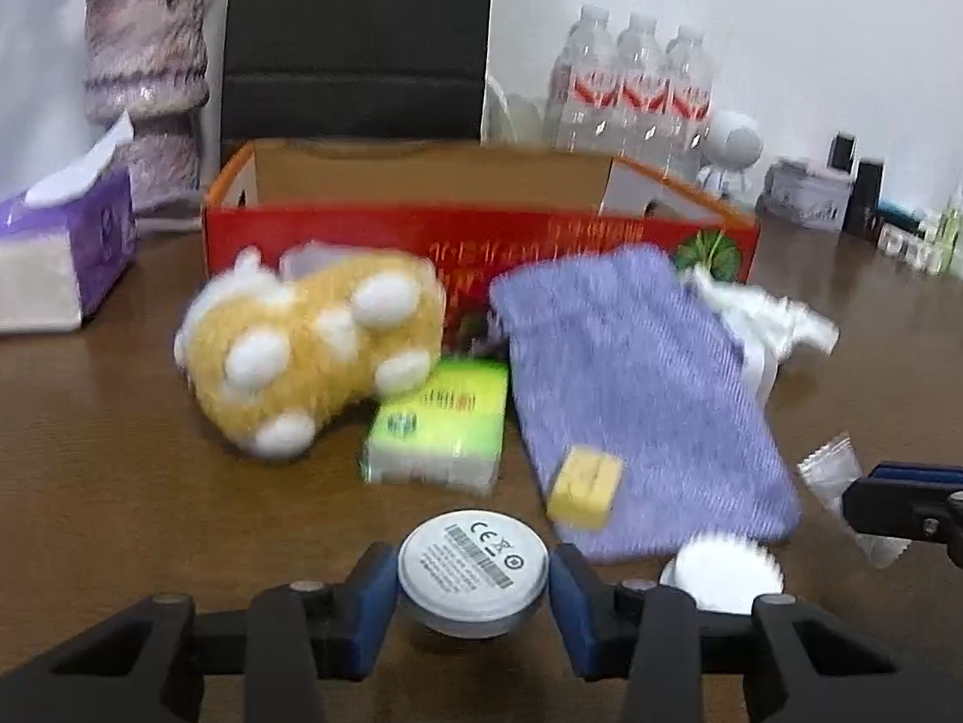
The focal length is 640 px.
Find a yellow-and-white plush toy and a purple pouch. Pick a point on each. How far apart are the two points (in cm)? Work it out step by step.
Yellow-and-white plush toy: at (274, 355), depth: about 21.6 cm
Purple pouch: at (624, 366), depth: about 26.0 cm
Gap across the image: about 13.2 cm
Depth gap = 26.0 - 21.6 = 4.4 cm
Total distance = sqrt(gap across the image^2 + depth gap^2) = sqrt(13.2^2 + 4.4^2) = 13.9 cm
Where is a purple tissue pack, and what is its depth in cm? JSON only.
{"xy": [27, 266], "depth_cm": 29.7}
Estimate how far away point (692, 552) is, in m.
0.195
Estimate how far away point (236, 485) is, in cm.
22.8
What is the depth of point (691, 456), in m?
0.245
